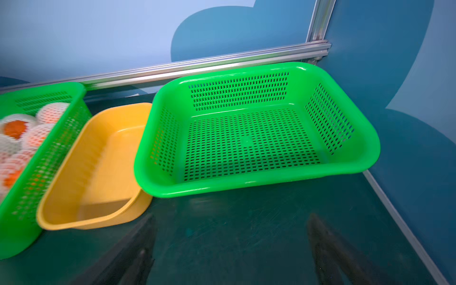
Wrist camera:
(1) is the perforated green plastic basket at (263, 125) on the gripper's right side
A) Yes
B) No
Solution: A
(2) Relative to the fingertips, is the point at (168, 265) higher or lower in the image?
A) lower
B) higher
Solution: A
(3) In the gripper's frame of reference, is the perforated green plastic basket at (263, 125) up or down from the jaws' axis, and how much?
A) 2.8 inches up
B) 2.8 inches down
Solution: B
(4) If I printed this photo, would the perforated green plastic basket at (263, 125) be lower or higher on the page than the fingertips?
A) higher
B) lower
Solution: A
